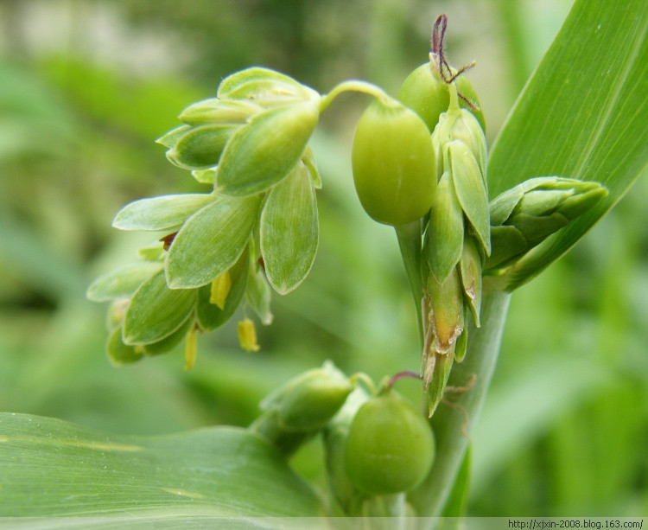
Question: Longest visible extent of the drooping flower cluster at (220, 220)?
Answer: Roughly 2.5 cm.

Question: Does the drooping flower cluster at (220, 220) surpass 3 cm in width? Write 1 for yes and 0 for no.
Answer: 0

Question: How wide is the green bract at (289, 230) where the fingers would close on it?
Answer: Roughly 0.4 cm.

